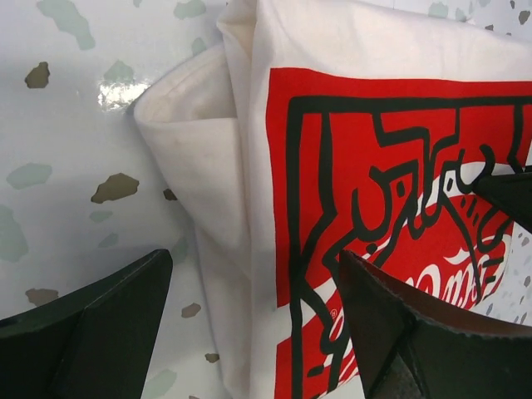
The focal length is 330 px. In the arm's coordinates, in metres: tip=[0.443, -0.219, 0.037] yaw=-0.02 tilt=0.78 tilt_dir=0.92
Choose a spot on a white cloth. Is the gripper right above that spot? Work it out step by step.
White cloth: pixel (214, 124)
Going straight down, the gripper lands at: (253, 255)
Offset right in the image ≈ -0.017 m
Offset up in the image ≈ 0.058 m
Image right, in the arm's axes = (cos(yaw), sin(yaw)) = (cos(-0.02), sin(-0.02)) = (1.000, -0.020)
Image up, in the arm's axes = (-sin(yaw), cos(yaw)) = (0.020, 1.000)
Move = offset right · image right + offset up · image up = -0.017 · (1.000, -0.020) + 0.058 · (0.020, 1.000) = (-0.016, 0.058) m
New position = tip + move = (0.443, -0.219) + (-0.016, 0.058) = (0.427, -0.161) m
Distance to move = √((-0.016)² + 0.058²) = 0.060 m
Lined up (within 0.02 m)? 0.060 ≥ 0.02, so no
